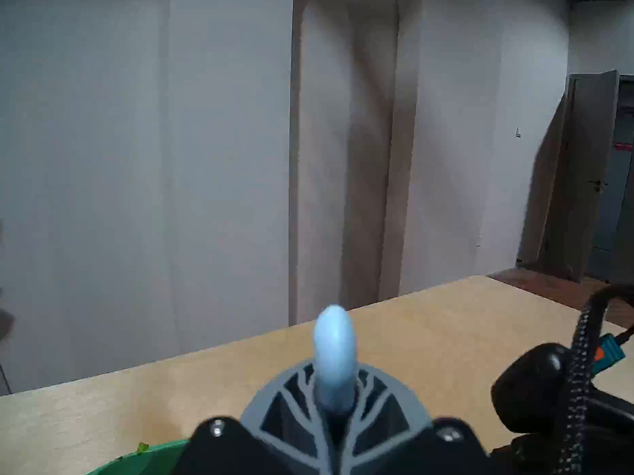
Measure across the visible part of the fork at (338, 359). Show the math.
Physical span ≈ 1.3 cm
Opposite edges: (314, 360), (356, 359)
Span in pixels = √((356 − 314)² + (360 − 359)²) = 42 px
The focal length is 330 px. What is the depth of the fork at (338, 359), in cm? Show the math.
Depth = focal length × physical span / span in pixels = 330 × 1.3 / 42 = 10.2 cm
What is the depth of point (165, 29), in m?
1.075
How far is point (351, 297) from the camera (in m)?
2.191
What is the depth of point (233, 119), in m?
1.268
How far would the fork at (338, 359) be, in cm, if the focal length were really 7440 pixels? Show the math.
Depth = focal length × physical span / span in pixels = 7440 × 1.3 / 42 = 230.3 cm
